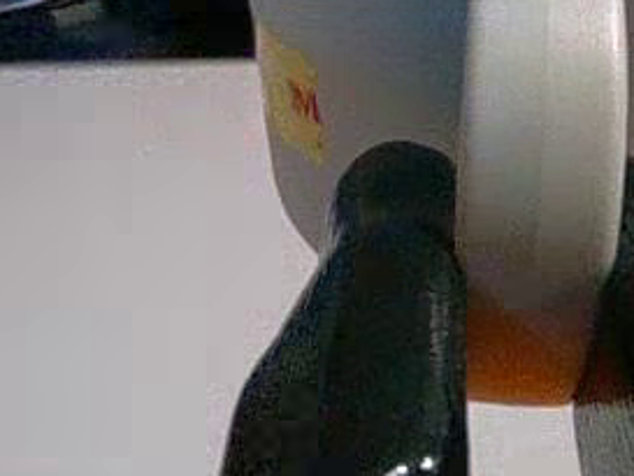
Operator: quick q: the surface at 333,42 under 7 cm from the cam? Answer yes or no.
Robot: no
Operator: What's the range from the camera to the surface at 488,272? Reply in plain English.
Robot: The surface at 488,272 appears at a camera distance of 7.3 cm.
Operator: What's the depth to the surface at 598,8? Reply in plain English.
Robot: From the lens, the surface at 598,8 is about 7.1 cm away.
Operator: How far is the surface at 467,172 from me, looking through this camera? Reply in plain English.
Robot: The image puts the surface at 467,172 at a depth of 7.1 cm.
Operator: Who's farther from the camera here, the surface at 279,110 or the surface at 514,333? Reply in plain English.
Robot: Looking at the surface at 279,110 and the surface at 514,333, the one further back is the surface at 279,110.
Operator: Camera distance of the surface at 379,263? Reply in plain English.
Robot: The range from the camera to the surface at 379,263 is 7.2 cm.
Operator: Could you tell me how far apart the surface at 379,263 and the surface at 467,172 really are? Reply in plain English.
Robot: Measured point to point, the surface at 379,263 and the surface at 467,172 are 1.0 cm apart.
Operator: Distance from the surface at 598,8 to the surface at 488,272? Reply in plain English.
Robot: The surface at 598,8 lies at a distance from the surface at 488,272 of about 2.3 cm.
